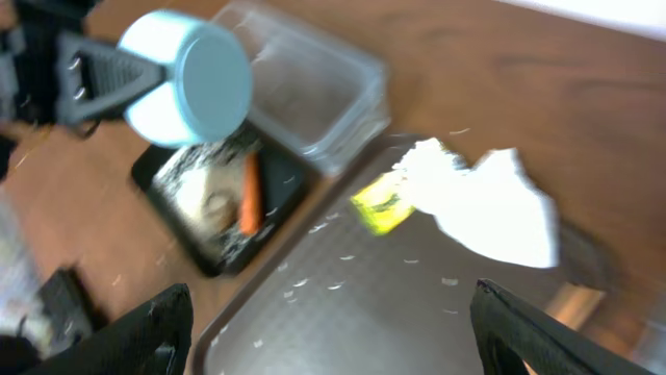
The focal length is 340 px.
Give me the range from the camera to point x=178, y=135. Use cm. ~26.9 centimeters.
How much distance separates the camera from point x=437, y=280 (cm)? ~37.0 centimeters.
the depth at point x=471, y=88 (cm)? ~44.9 centimeters.
How far back from point x=204, y=77 is point x=615, y=217 along the optical axis (cm)? ~7.9 centimeters.
Out of point x=263, y=102 and point x=531, y=91, which one is the farther away? Point x=263, y=102.
In the actual world, point x=471, y=88 is how far from point x=263, y=102 (cm)? ~31.8 centimeters.
